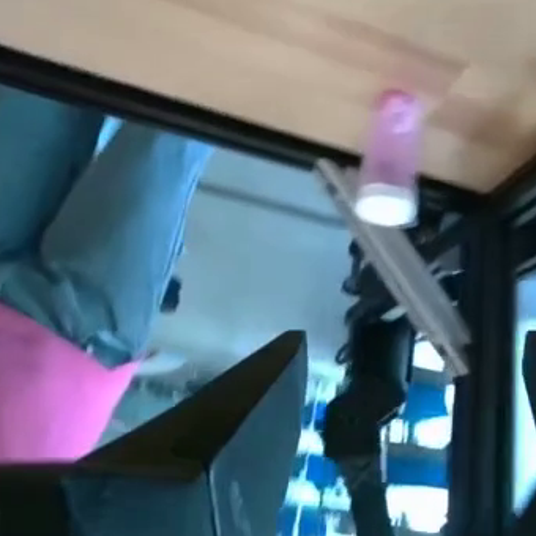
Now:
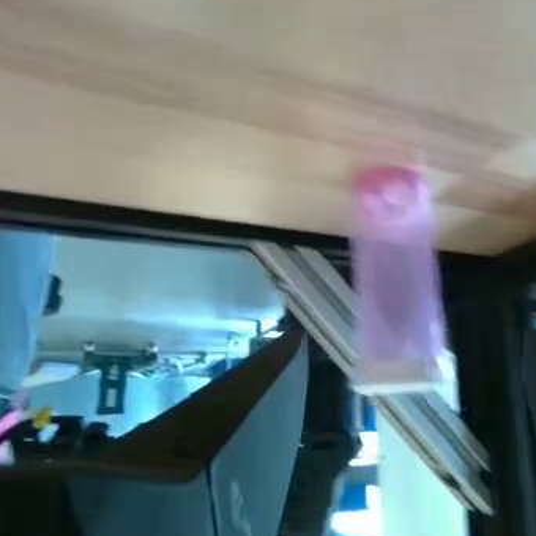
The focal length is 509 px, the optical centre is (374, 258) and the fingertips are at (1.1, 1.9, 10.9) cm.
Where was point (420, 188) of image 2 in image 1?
[412, 109]
